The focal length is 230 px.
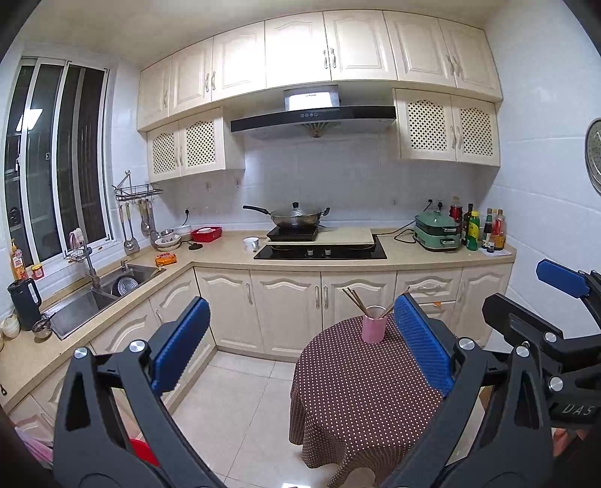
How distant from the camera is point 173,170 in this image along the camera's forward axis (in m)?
1.498

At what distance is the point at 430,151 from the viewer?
1155 millimetres

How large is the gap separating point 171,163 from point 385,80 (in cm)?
154.6

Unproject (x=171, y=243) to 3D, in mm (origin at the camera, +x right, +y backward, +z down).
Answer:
(-974, -1535, 89)

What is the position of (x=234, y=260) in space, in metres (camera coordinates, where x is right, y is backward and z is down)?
(-0.392, -1.312, 0.168)

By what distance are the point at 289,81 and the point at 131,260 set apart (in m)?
1.558

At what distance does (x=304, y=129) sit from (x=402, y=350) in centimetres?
129.2

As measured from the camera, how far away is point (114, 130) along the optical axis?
1.137m

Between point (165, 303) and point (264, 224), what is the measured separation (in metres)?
0.983

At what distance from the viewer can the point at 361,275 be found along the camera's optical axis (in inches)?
45.60

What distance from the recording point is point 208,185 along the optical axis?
1.811 meters

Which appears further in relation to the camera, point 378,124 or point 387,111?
point 378,124

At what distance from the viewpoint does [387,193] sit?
5.139 feet

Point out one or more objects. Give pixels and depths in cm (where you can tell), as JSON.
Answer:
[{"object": "brown dotted cloth", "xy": [357, 390], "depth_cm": 50.6}, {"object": "sink", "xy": [94, 297]}, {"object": "L-shaped counter", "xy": [225, 255], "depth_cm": 140.0}, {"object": "window", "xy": [88, 156]}, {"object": "wok", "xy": [297, 218], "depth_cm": 135.6}, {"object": "green cooker", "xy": [437, 231], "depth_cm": 115.5}]

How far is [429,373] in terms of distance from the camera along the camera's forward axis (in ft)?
0.223

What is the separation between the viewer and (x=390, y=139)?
134.2cm

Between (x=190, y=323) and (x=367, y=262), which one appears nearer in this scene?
(x=190, y=323)
